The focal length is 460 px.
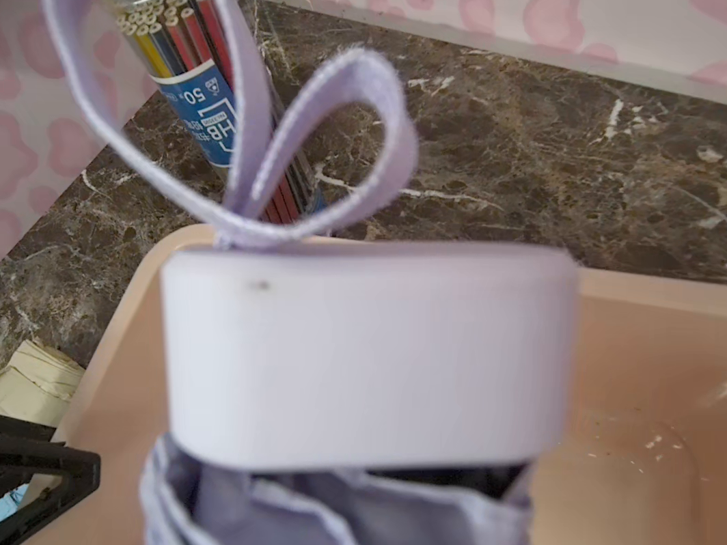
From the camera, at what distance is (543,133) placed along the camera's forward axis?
40.5 cm

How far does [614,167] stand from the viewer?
1.227ft

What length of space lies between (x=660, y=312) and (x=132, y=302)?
0.742ft

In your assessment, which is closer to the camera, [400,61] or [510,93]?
[510,93]

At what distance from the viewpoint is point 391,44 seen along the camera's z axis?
0.507 metres

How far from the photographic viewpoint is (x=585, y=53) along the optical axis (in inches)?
17.79

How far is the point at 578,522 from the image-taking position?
0.843ft

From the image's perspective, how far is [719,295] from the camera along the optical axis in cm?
16.7

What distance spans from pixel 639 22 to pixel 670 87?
58 mm

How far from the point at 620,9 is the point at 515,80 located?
9.0 cm

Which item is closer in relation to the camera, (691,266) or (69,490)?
(69,490)

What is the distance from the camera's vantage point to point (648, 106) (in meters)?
0.395

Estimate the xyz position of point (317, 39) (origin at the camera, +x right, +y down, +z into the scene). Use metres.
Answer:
(-0.054, -0.243, 0.543)

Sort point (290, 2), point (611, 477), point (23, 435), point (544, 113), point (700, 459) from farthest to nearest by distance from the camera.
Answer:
point (290, 2)
point (544, 113)
point (611, 477)
point (700, 459)
point (23, 435)

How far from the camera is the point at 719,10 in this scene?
377 mm

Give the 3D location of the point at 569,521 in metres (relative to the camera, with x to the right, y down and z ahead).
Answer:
(0.117, 0.134, 0.258)

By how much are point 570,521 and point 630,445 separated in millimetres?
54
